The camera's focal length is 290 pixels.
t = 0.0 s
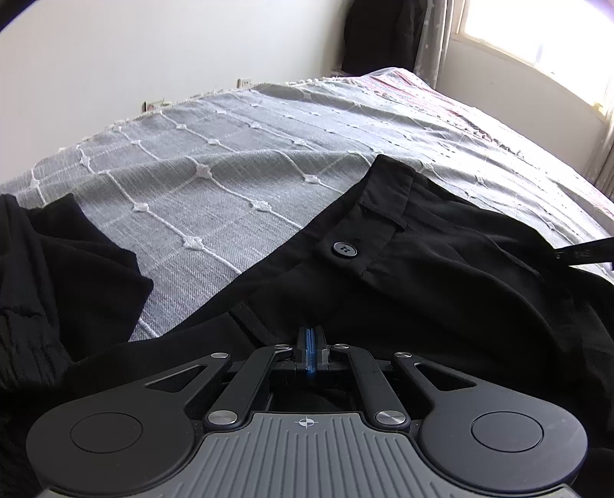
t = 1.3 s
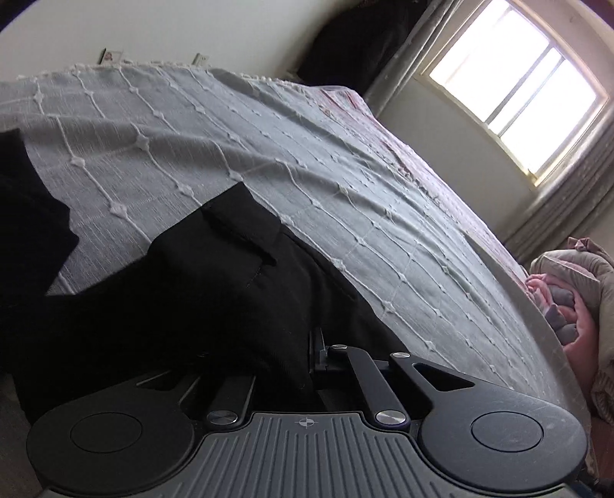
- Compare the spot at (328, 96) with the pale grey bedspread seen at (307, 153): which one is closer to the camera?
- the pale grey bedspread seen at (307, 153)
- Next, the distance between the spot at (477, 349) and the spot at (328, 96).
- 95.0 centimeters
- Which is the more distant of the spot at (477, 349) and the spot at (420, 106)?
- the spot at (420, 106)
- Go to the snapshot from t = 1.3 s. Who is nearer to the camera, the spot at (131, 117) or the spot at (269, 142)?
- the spot at (131, 117)
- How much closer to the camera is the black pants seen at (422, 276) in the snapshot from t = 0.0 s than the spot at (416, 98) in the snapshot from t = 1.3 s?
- 167.8 centimeters
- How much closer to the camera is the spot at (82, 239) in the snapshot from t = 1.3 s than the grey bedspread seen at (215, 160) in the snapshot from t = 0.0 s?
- 10.7 centimeters
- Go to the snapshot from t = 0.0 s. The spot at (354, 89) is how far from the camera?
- 63.3 centimeters
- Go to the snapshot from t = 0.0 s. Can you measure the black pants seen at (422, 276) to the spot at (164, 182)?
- 22.7 centimeters
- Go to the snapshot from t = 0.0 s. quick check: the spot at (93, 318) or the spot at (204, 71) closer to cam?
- the spot at (93, 318)
